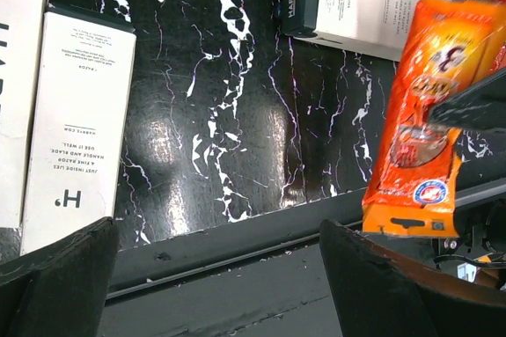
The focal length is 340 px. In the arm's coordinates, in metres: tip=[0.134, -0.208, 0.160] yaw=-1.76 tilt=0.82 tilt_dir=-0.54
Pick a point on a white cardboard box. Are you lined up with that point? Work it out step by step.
White cardboard box: at (88, 56)
Spot straight below the gripper: (160, 186)
Gap right in the picture ≈ -0.054 m
Gap up in the picture ≈ 0.092 m
Picture right, in the arm's axes = (cos(yaw), sin(yaw)) = (cos(-1.76), sin(-1.76)) = (-0.188, -0.982)
Picture up, in the arm's axes = (-sin(yaw), cos(yaw)) = (0.982, -0.188)
Move = gap right · picture right + gap up · picture up = -0.054 · (-0.188, -0.982) + 0.092 · (0.982, -0.188) = (0.100, 0.036) m
New position = tip + move = (0.134, -0.208) + (0.100, 0.036) = (0.234, -0.172) m
Length of the move = √(0.100² + 0.036²) = 0.106 m
Lined up (within 0.02 m)? 0.106 ≥ 0.02, so no
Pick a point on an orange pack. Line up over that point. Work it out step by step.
Orange pack: at (456, 37)
Spot straight below the gripper: (160, 186)
Gap right in the picture ≈ 0.192 m
Gap up in the picture ≈ 0.115 m
Picture right, in the arm's axes = (cos(yaw), sin(yaw)) = (cos(-1.76), sin(-1.76)) = (-0.188, -0.982)
Picture up, in the arm's axes = (-sin(yaw), cos(yaw)) = (0.982, -0.188)
Move = gap right · picture right + gap up · picture up = 0.192 · (-0.188, -0.982) + 0.115 · (0.982, -0.188) = (0.077, -0.210) m
New position = tip + move = (0.134, -0.208) + (0.077, -0.210) = (0.211, -0.418) m
Length of the move = √(0.077² + (-0.210)²) = 0.224 m
Lined up to begin with (within 0.02 m)? 0.224 ≥ 0.02, so no
